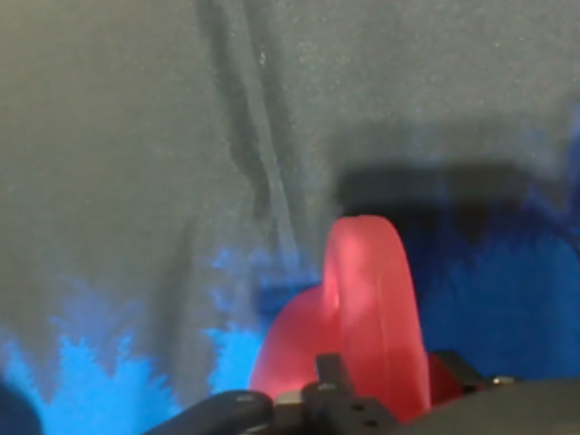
Query: Give the depth of the spot at pixel (474, 119) relative to the camera.
Result: around 39.9 centimeters
Query: Give the depth of the spot at pixel (167, 399) relative to the camera.
Result: around 42.6 centimeters
Query: Depth reading at the spot at pixel (109, 185)?
Result: around 40.7 centimeters
Query: distance camera the spot at pixel (345, 87)
Result: around 39.6 centimeters
Query: Range to the spot at pixel (350, 27)?
Result: around 39.0 centimeters
Query: How far into the scene is the spot at pixel (572, 322), counting from the camera?
Result: around 41.5 centimeters
